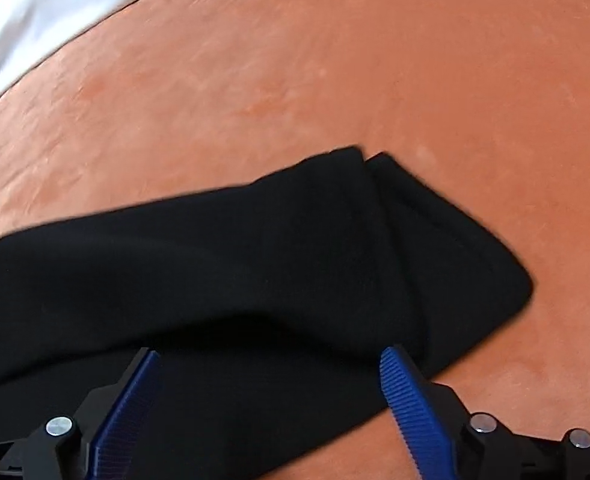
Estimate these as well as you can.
pixel <52, 199> vs pixel <518, 359> nearer: pixel <518, 359>
Distance (pixel <302, 0>, pixel <329, 395>): 45.8 centimeters
pixel <145, 72> distance from viewpoint: 39.4 centimeters
depth at pixel <224, 81>: 32.4 centimeters
extra depth of pixel <302, 0> over pixel <329, 395>: 26.3 centimeters
